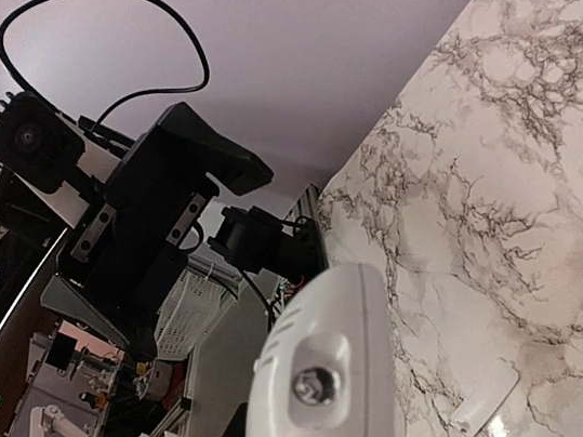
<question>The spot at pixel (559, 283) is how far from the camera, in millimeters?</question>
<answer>The spot at pixel (559, 283) sits about 213 mm away.</answer>
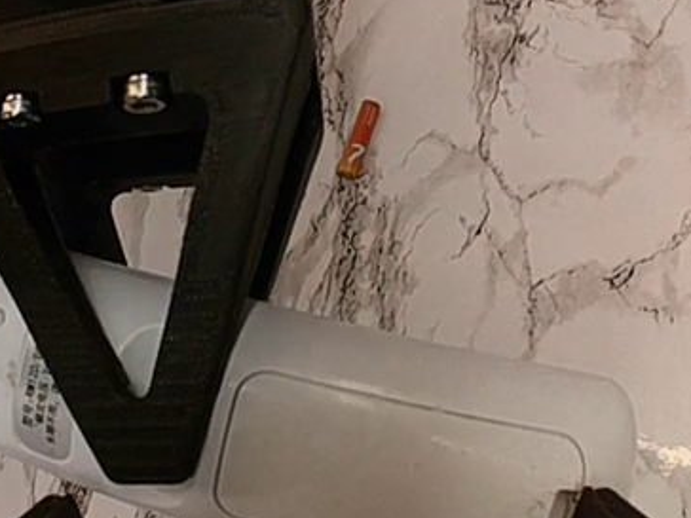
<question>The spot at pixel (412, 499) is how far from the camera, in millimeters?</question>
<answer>The spot at pixel (412, 499) sits about 101 mm away.</answer>
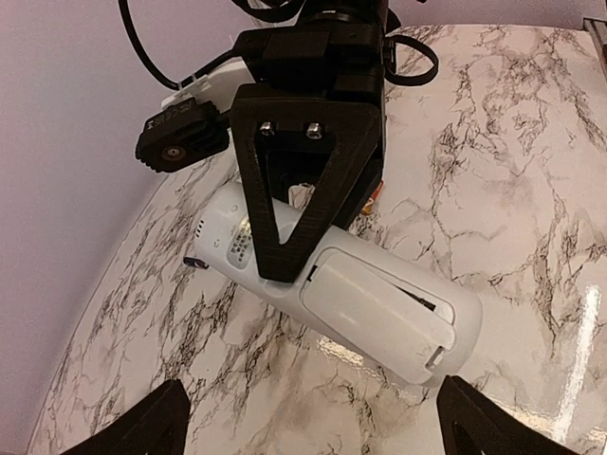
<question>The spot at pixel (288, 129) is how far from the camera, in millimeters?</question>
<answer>The spot at pixel (288, 129) sits about 127 mm away.</answer>
